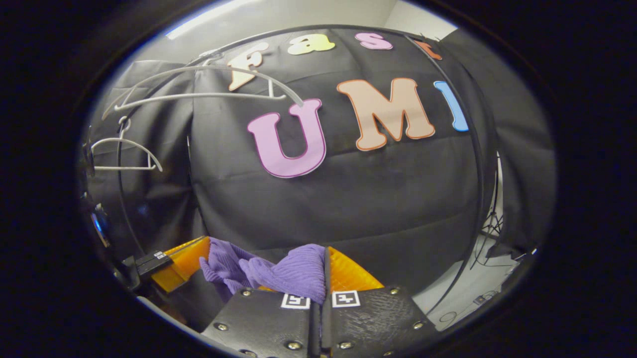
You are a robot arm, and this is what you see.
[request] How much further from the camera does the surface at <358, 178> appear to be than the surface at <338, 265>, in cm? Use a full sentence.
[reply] Behind the surface at <338, 265>, at a greater camera distance, sits the surface at <358, 178>, by 42.8 centimetres.
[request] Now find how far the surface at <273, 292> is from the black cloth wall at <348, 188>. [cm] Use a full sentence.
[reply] The straight-line distance between the black cloth wall at <348, 188> and the surface at <273, 292> is 48.6 centimetres.
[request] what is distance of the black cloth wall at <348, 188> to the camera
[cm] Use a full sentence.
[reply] The distance from the camera to the black cloth wall at <348, 188> is 53.3 centimetres.
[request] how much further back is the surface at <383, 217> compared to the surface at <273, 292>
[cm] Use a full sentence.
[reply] The front-to-back separation from the surface at <273, 292> back to the surface at <383, 217> is 46.2 centimetres.
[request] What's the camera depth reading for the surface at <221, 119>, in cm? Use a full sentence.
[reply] Along the camera's viewing axis, the surface at <221, 119> is 51.9 centimetres out.
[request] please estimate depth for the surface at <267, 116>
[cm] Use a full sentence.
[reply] In this image, the depth of the surface at <267, 116> is roughly 54.0 centimetres.
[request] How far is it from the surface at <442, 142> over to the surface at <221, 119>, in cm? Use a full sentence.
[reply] The vector from the surface at <442, 142> to the surface at <221, 119> has a length of 91.0 centimetres.
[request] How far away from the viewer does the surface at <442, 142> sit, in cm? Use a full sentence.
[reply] The z-distance from the camera to the surface at <442, 142> is 48.5 centimetres.
